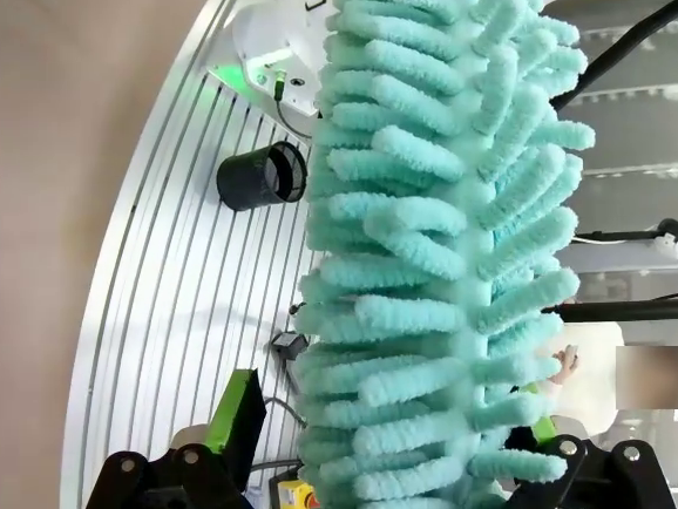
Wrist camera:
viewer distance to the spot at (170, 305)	19.7 in
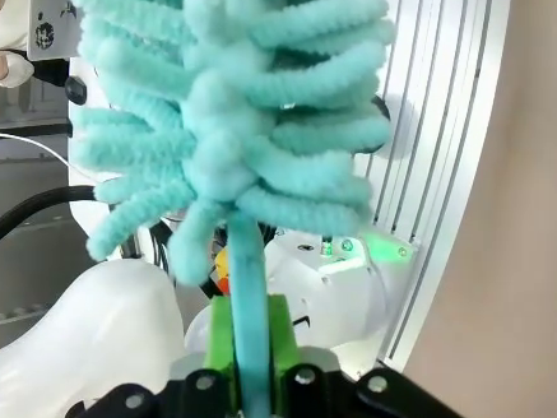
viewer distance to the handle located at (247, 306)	4.6 in
